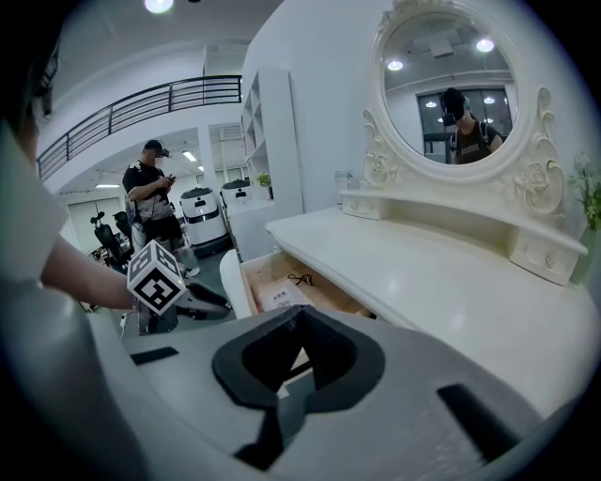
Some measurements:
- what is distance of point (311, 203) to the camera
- 1071mm
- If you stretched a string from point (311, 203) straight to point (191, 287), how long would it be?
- 956mm
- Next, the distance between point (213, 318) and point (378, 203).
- 531mm
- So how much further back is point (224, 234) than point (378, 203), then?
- 1810mm
